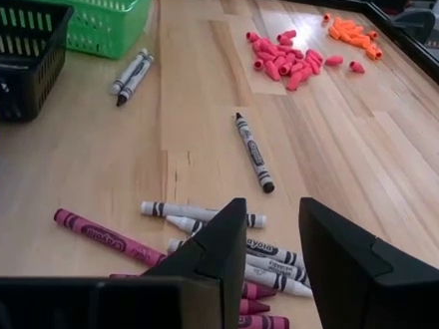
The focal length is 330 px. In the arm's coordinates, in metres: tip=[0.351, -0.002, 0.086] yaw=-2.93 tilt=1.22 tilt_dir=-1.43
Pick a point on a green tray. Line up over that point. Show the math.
Green tray: at (110, 17)
Spot straight below the gripper: (227, 322)
Offset right in the picture ≈ -0.129 m
Offset up in the picture ≈ 0.231 m
Picture right, in the arm's axes = (cos(yaw), sin(yaw)) = (cos(-2.93), sin(-2.93)) = (-0.978, -0.210)
Picture up, in the arm's axes = (-sin(yaw), cos(yaw)) = (0.210, -0.978)
Move = offset right × picture right + offset up × picture up = -0.129 × (-0.978, -0.210) + 0.231 × (0.210, -0.978) = (0.175, -0.199) m
New position = tip + move = (0.351, -0.002) + (0.175, -0.199) = (0.526, -0.201) m
Distance to move = √(0.175² + (-0.199)²) = 0.265 m
Lined up already (within 0.02 m)? 0.265 ≥ 0.02, so no
